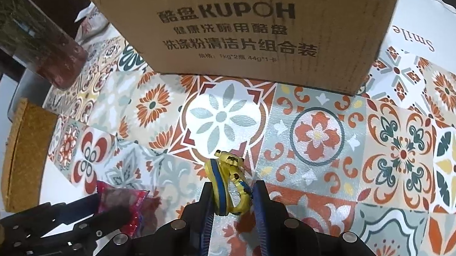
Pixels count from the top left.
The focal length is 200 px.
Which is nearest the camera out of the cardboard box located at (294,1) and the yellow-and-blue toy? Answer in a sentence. Pretty sure it's the cardboard box.
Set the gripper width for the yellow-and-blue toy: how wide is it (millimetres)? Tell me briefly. Maybe 21 mm.
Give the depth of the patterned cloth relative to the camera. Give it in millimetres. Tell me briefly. Estimated at 132 mm.
